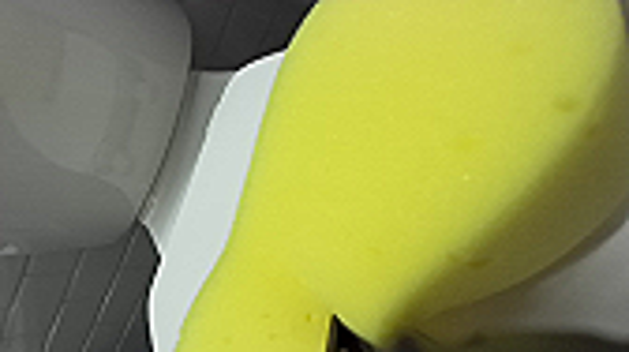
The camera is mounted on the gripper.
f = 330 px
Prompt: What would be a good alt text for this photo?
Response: Close-up of a curvy yellow sponge-like object in front of white and grey surfaces, with dark lined flooring behind.

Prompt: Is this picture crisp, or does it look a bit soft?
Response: It looks soft and slightly blurry, with little fine detail.

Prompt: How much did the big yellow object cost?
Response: Can't tell from the photo.

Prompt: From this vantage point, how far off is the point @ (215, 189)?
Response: 28.1 cm

